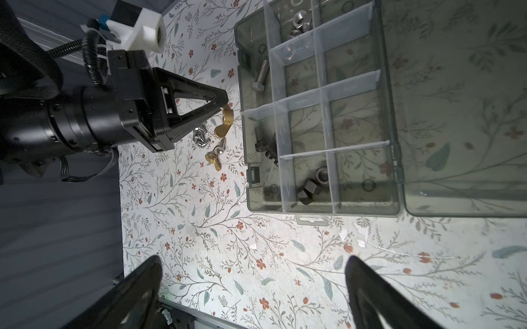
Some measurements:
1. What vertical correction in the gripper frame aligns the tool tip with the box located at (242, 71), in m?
Up: 0.072 metres
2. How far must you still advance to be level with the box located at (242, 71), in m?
0.278 metres
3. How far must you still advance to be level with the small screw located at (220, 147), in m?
0.289 metres
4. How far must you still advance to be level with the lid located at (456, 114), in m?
0.143 metres
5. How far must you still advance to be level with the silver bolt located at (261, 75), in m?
0.287 metres
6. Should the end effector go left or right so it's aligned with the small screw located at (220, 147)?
Left
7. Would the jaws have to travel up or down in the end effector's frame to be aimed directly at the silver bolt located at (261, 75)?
Up
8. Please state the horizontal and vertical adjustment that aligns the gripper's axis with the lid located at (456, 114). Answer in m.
Right: 0.229 metres, up: 0.038 metres
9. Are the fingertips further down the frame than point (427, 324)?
No
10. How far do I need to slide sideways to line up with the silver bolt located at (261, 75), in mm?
Right: 15 millimetres
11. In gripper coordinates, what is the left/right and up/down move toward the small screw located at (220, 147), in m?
Left: 0.066 metres, down: 0.060 metres
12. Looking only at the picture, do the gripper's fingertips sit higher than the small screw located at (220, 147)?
No
